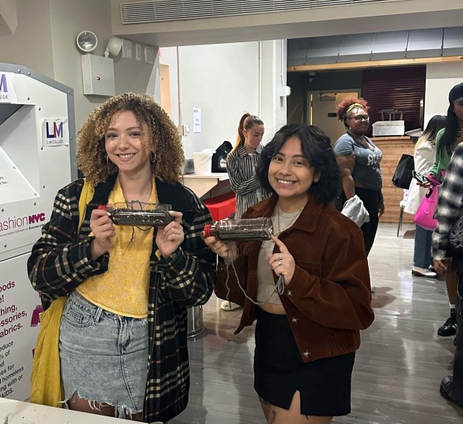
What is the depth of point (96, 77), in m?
3.271
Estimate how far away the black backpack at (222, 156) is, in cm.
499.2
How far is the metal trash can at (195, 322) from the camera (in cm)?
340.2
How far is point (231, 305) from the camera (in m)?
3.946
